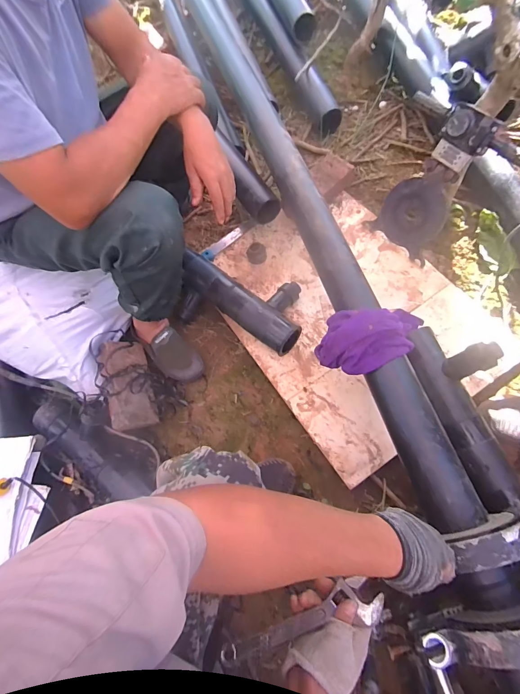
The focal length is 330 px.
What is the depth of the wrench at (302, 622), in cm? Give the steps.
Edges: (222, 647), (384, 601)
Real span parallel to the image plane ≈ 23.4 cm
Apparent span = sqrt((384 - 222)^2 + (647 - 601)^2) = 168 px
Depth = focal length * real span / apparent span = 330 * 23.4 / 168 = 46.0 cm
